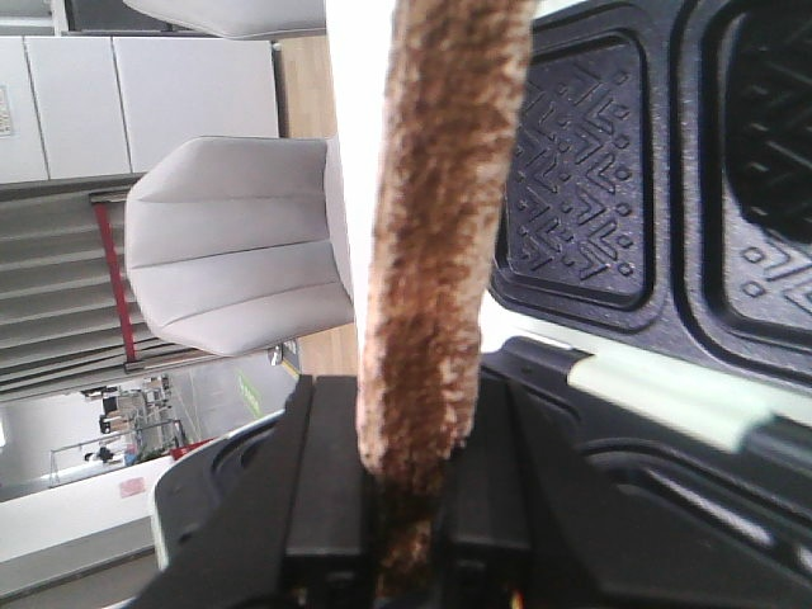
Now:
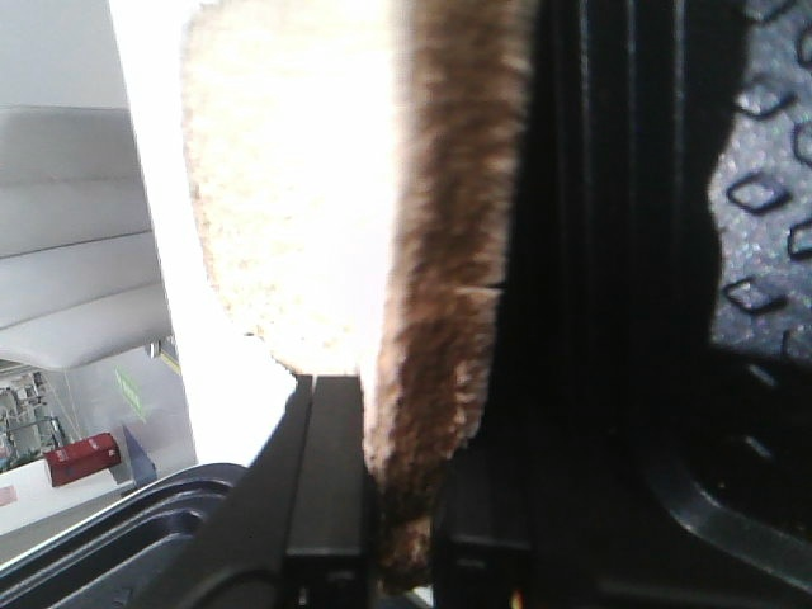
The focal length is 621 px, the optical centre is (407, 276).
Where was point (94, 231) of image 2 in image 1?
[258, 241]
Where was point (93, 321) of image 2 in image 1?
[254, 316]
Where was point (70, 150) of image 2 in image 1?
[245, 172]
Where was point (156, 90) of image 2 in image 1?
[373, 123]
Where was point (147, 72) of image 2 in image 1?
[366, 110]
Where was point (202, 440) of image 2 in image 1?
hidden
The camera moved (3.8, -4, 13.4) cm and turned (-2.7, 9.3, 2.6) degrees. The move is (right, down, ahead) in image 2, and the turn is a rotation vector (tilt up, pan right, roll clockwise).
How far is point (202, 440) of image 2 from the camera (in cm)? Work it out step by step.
Same point in image 1: hidden, so can't triangulate
Depth ≈ 50.8 cm
